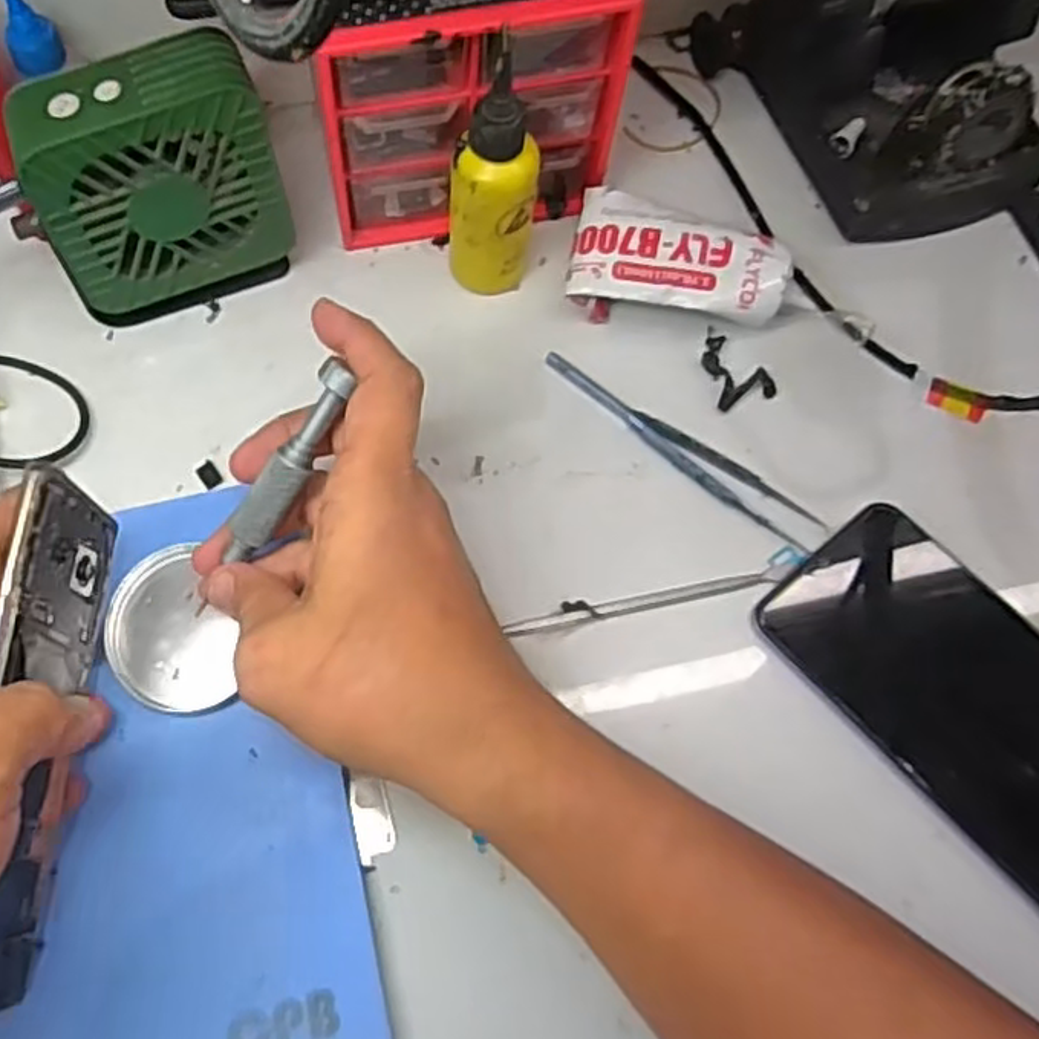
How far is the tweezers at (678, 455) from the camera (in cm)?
41.4
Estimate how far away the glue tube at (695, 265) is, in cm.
43.5
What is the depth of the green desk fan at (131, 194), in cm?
41.7
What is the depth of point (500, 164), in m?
0.397
